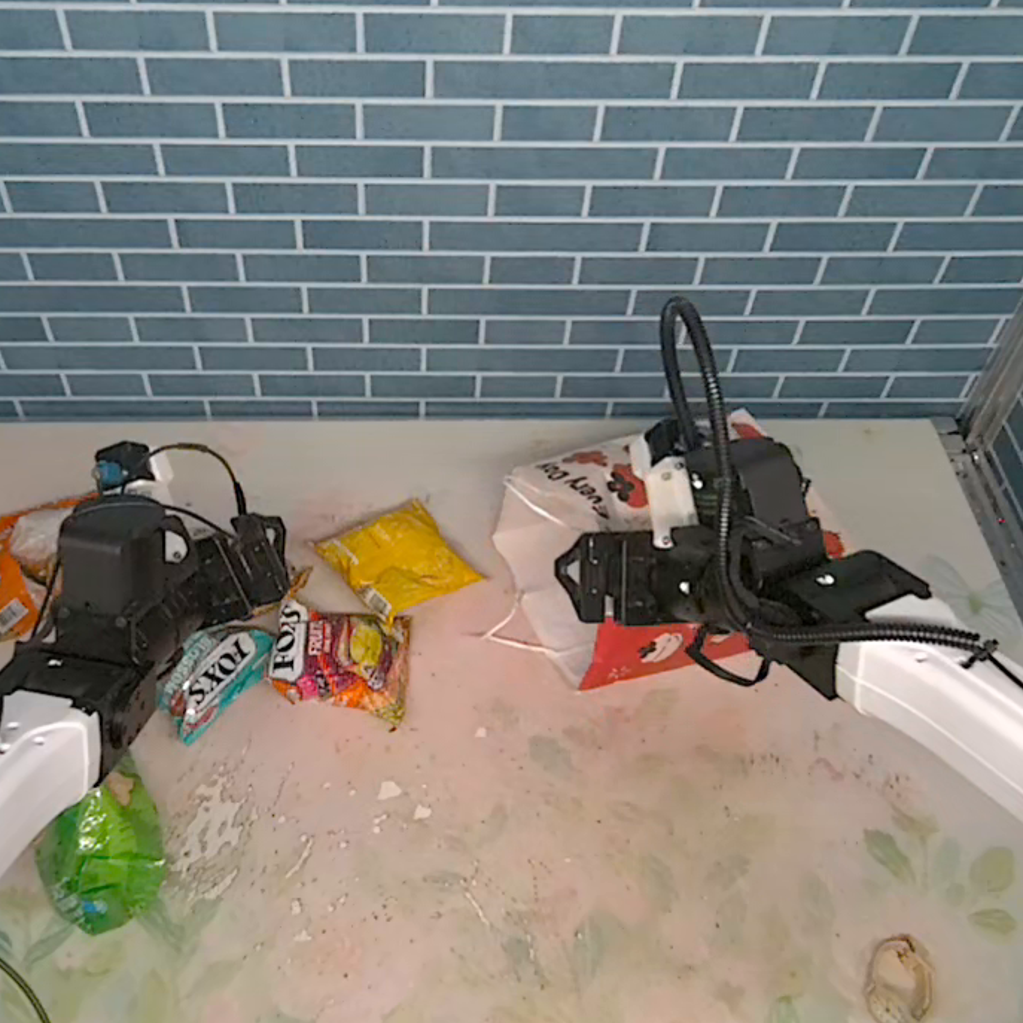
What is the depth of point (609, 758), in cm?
98.2
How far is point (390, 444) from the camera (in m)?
1.245
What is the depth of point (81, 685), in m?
0.637
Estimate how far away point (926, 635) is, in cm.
58.2
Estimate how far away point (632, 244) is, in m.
1.104
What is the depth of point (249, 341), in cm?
120.6
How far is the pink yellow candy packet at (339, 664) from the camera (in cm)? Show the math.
True size: about 12.7 cm
Opposite edges: (270, 656), (408, 671)
Size in pixels = sqrt((408 - 270)^2 + (671 - 656)^2) = 139 px
Focal length: about 1100 px
Distance = focal length * true size / size in pixels = 1100 * 12.7 / 139 = 100.5 cm
